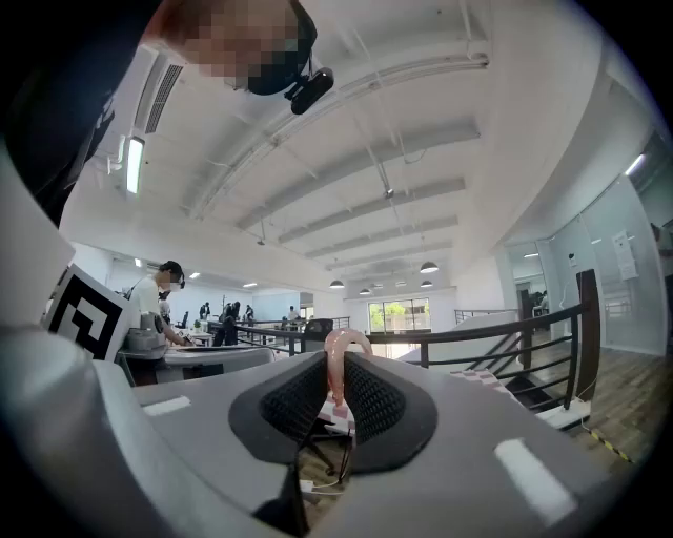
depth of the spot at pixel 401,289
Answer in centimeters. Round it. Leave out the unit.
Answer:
611
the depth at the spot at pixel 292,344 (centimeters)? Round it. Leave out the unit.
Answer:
159
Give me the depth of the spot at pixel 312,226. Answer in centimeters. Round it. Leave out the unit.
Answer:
440
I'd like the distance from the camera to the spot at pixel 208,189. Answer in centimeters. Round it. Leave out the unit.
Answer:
214
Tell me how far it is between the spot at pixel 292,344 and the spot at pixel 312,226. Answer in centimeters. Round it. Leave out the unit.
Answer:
350
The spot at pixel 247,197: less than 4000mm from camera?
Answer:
Yes
